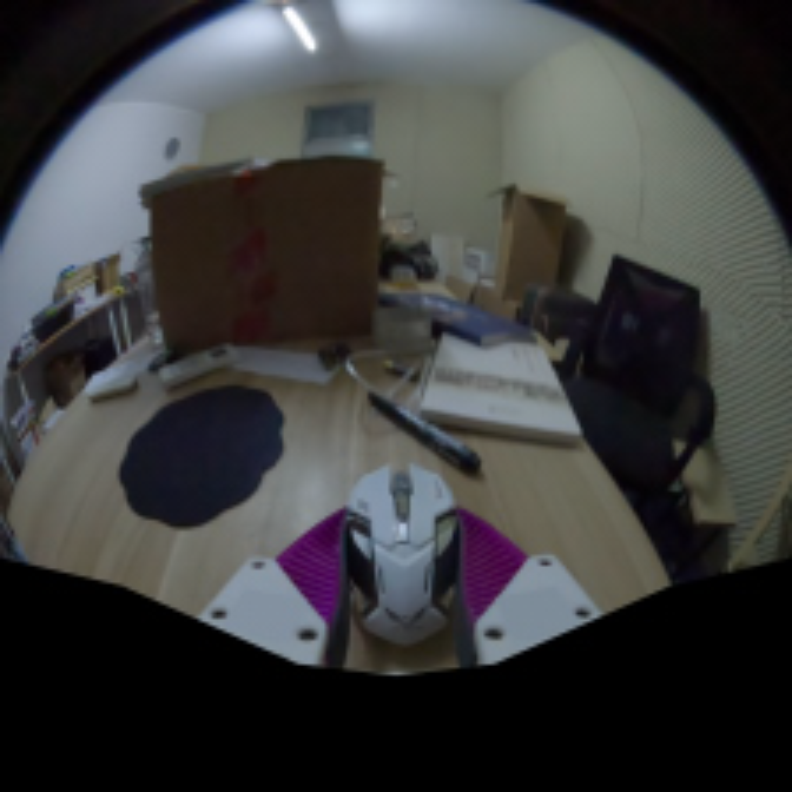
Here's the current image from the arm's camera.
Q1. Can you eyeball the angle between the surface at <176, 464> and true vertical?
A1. 90 degrees.

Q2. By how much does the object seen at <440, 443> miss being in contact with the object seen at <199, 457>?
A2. 98 millimeters.

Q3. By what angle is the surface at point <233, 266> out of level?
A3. 89 degrees.

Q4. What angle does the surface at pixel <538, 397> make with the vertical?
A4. 89 degrees.

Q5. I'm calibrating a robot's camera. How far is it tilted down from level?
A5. 32 degrees.

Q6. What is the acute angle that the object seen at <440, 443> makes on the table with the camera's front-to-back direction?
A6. 42 degrees.

